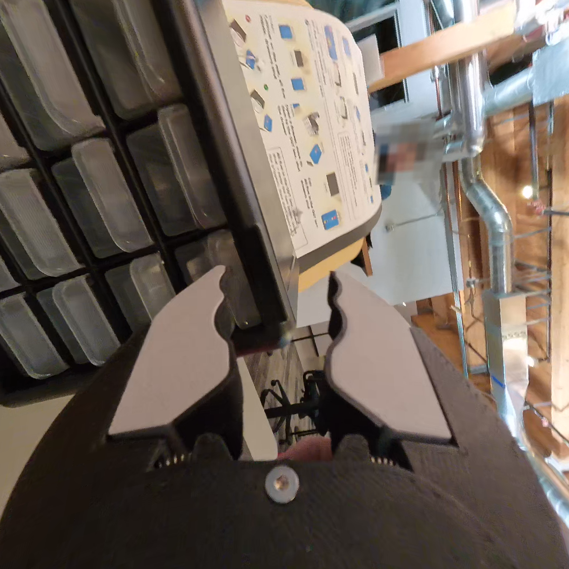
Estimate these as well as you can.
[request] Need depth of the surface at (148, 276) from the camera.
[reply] Approximately 153mm
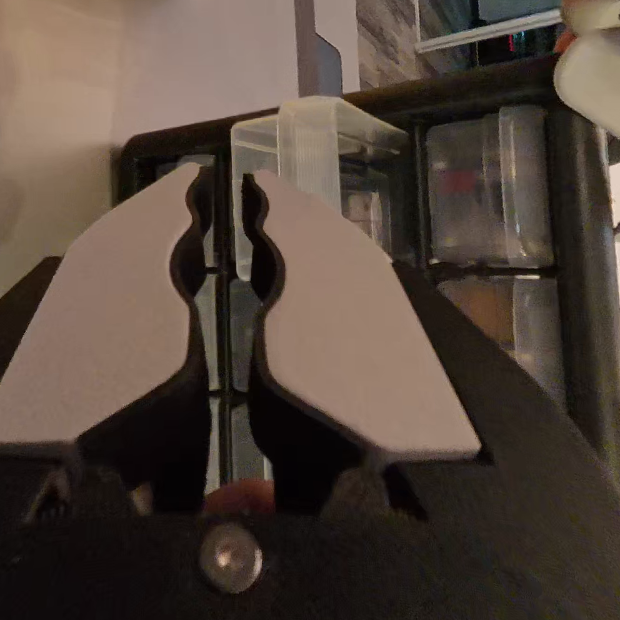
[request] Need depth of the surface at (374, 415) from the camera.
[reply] Approximately 74mm
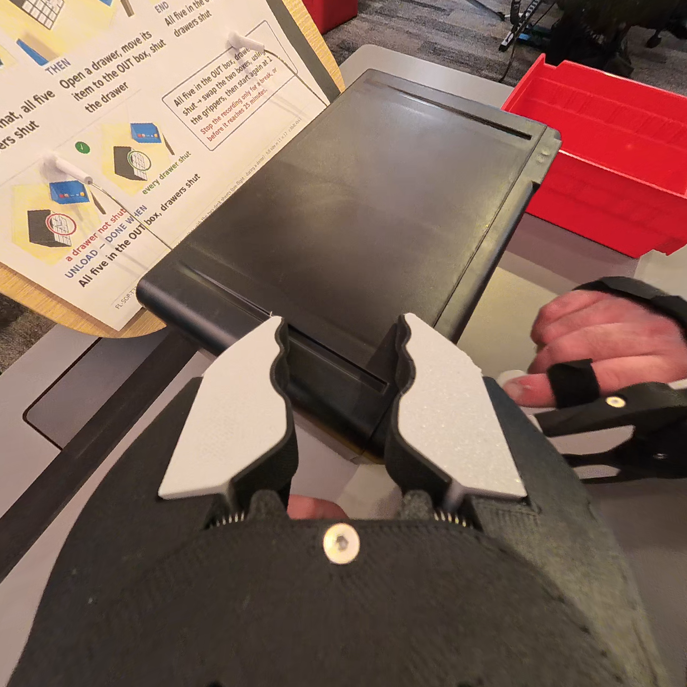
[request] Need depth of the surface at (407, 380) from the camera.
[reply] Approximately 100mm
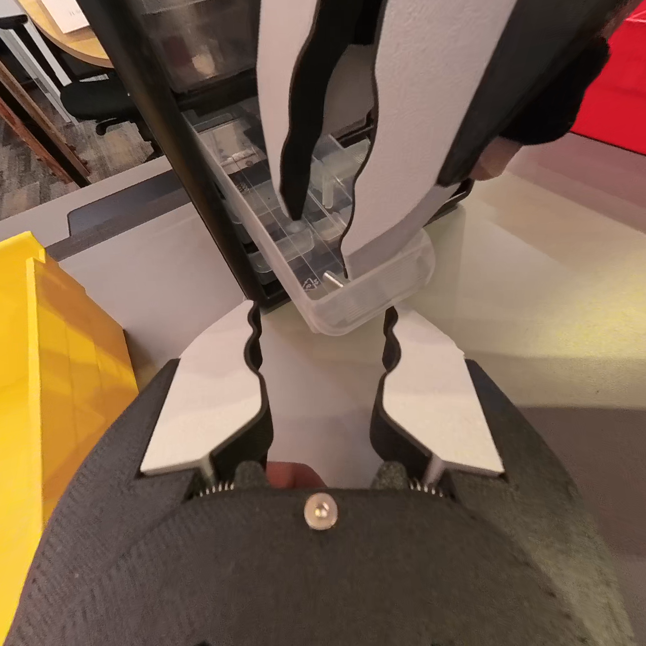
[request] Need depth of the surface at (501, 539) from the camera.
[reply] Approximately 46mm
